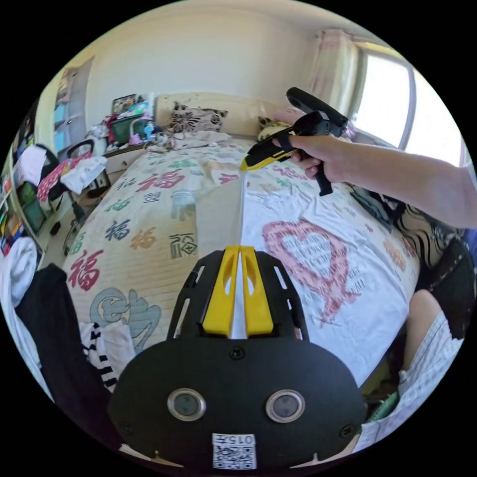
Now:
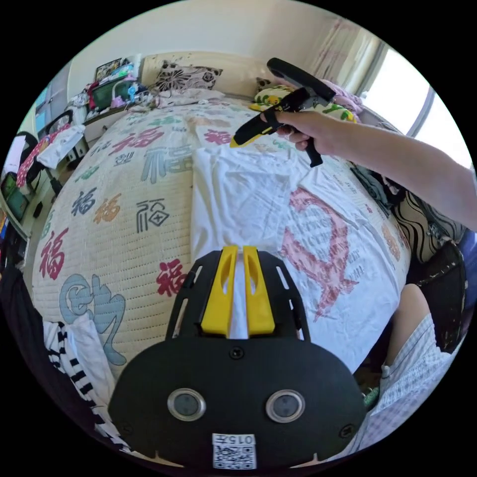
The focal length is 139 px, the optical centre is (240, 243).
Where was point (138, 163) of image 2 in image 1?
[167, 203]
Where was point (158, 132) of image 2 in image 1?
[179, 175]
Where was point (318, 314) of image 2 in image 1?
[323, 321]
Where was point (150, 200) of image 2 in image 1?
[181, 234]
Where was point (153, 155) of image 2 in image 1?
[179, 196]
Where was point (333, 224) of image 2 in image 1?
[332, 247]
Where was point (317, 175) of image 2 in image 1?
[316, 206]
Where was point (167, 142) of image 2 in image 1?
[188, 185]
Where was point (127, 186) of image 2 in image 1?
[159, 221]
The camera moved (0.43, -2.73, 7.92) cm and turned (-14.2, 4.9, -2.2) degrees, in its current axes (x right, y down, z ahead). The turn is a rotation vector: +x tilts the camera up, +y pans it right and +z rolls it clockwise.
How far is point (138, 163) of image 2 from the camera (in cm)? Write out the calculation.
Match in image 1: (167, 203)
Lens distortion: too large to triangulate
Estimated depth ~ 32.8 cm
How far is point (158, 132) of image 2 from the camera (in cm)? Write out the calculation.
Match in image 1: (179, 175)
Lens distortion: too large to triangulate
Estimated depth ~ 45.5 cm
